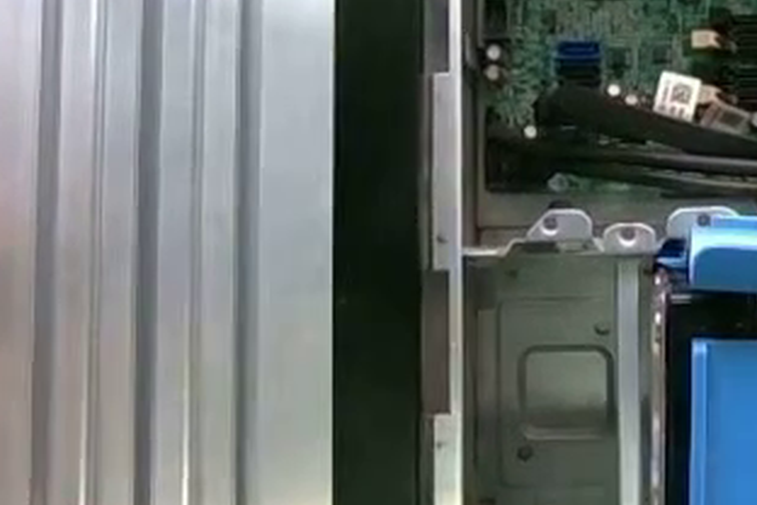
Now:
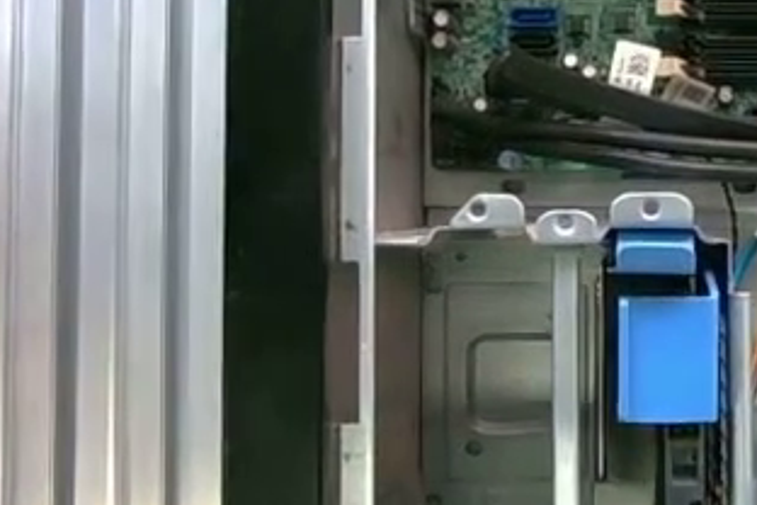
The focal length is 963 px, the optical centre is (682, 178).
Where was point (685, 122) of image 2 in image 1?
[723, 145]
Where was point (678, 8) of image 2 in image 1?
[712, 40]
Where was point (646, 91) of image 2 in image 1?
[688, 117]
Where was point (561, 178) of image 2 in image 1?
[605, 198]
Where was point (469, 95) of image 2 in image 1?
[519, 123]
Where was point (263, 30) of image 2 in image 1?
[366, 68]
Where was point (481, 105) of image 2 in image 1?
[531, 132]
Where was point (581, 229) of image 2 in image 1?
[641, 240]
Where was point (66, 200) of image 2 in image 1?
[145, 224]
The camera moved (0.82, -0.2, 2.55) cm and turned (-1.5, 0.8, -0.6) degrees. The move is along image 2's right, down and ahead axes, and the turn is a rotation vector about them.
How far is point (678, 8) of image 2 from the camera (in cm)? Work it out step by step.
Match in image 1: (712, 40)
Lens distortion: small
Without the rotation = (712, 40) rotated by (1.5, -0.8, 0.6) degrees = (700, 14)
Disparity in x = 700 - 678 = 22 px
Pixels from centre = 700 - 682 = 18 px
Depth = (focal length * move right - pixels from centre * move ahead) / disparity = (963 * 0.82 - 18 * 2.55) / 22 = (789.66 - 45.9) / 22 = 743.76 / 22 = 33.8 cm
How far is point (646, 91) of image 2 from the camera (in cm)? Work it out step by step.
Match in image 1: (688, 117)
Lens distortion: small
Without the rotation = (688, 117) rotated by (1.5, -0.8, 0.6) degrees = (675, 92)
Disparity in x = 675 - 646 = 29 px
Pixels from centre = 675 - 682 = -7 px
Depth = (focal length * move right - pixels from centre * move ahead) / disparity = (963 * 0.82 - (-7) * 2.55) / 29 = (789.66 - (-17.85)) / 29 = 807.51 / 29 = 27.8 cm
